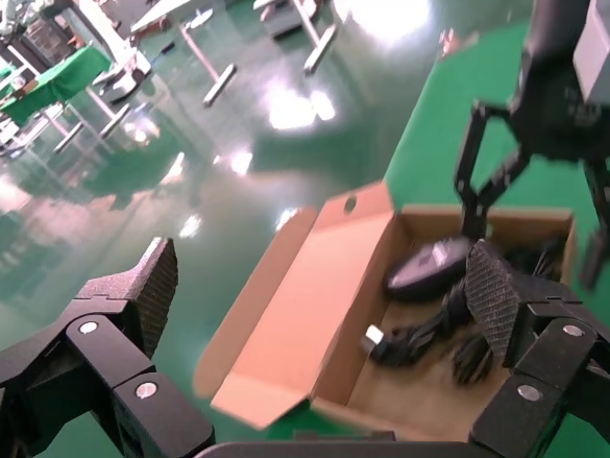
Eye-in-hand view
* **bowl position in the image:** Not in frame.
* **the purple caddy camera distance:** No purple caddy in this image.
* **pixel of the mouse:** (427,267)
